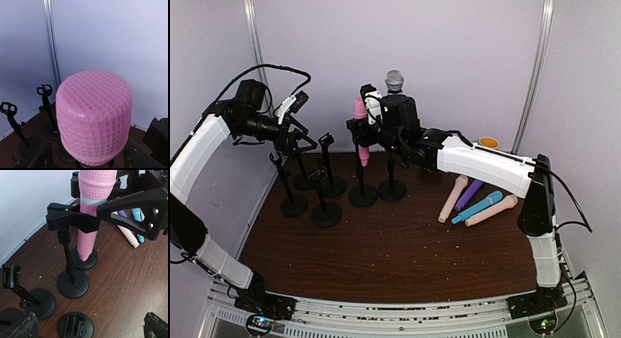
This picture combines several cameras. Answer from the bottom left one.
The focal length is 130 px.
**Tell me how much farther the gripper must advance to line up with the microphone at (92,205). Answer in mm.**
105

